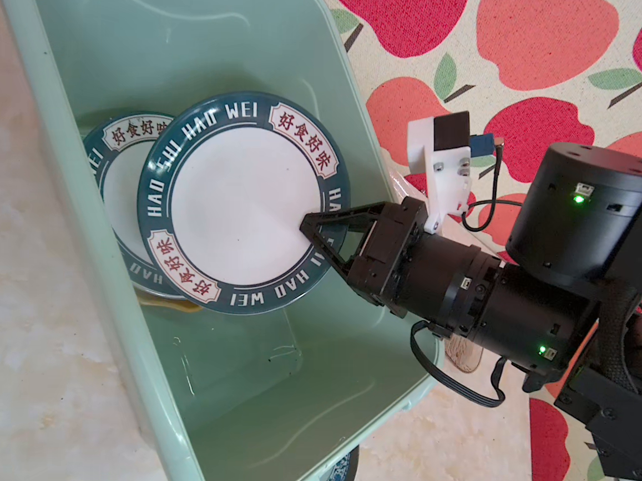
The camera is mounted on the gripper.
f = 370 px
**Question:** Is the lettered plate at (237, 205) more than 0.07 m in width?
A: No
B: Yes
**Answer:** B

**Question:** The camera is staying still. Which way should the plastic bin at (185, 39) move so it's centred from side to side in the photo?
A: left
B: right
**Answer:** B

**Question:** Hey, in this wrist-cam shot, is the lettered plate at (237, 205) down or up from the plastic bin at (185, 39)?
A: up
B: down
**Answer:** B

